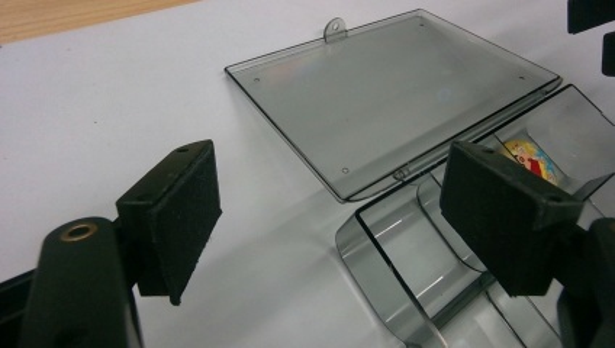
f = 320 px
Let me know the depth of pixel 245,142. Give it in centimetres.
About 18.8 centimeters.
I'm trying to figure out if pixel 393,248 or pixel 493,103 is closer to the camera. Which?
Pixel 393,248.
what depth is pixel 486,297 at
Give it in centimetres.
About 17.2 centimeters.
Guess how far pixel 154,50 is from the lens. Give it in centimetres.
About 20.4 centimeters.
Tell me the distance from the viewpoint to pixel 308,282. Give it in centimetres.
About 16.0 centimeters.
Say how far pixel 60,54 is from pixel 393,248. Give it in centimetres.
About 22.9 centimeters.
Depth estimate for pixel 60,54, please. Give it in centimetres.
About 18.9 centimeters.
